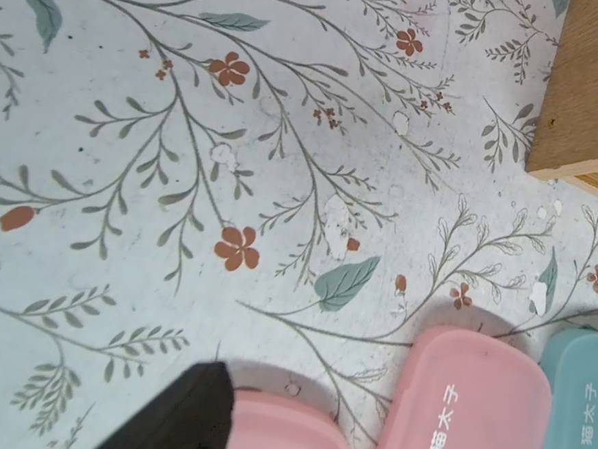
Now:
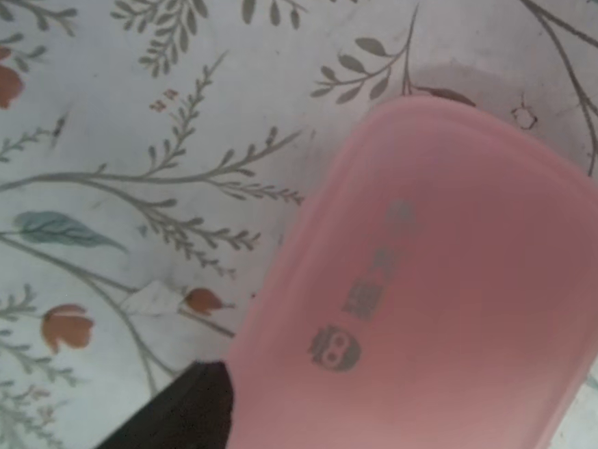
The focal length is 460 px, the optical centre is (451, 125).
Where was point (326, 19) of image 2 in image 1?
[168, 372]
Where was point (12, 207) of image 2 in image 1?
out of view
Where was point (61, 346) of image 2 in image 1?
out of view
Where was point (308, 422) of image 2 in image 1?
out of view
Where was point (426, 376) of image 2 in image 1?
out of view
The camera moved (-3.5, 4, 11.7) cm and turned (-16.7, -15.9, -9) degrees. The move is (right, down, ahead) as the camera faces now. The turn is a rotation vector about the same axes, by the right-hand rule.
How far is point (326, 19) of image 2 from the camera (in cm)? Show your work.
In image 1: (168, 372)
Lens distortion: small, but non-square pixels can throw off triangulation
Depth by eye ≈ 10.6 cm
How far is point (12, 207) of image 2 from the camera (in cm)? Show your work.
In image 1: out of view, so can't triangulate
Depth by eye ≈ 10.4 cm
